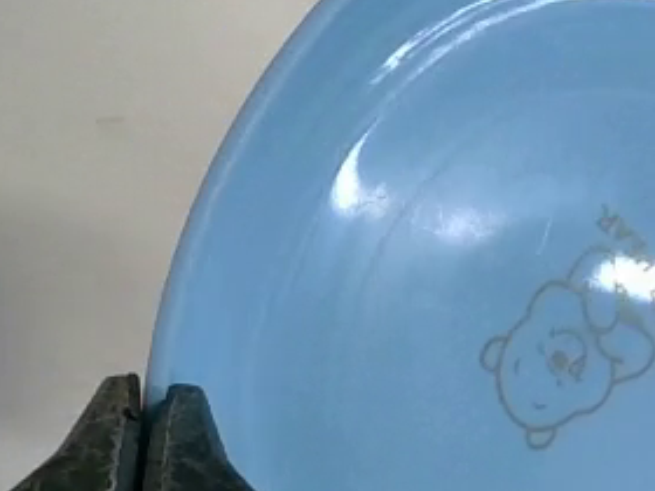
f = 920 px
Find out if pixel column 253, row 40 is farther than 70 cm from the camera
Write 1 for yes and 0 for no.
0

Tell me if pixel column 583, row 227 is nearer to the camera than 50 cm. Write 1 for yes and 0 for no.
1

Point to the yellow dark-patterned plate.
Not visible

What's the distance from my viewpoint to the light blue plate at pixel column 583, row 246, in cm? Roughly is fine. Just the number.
19

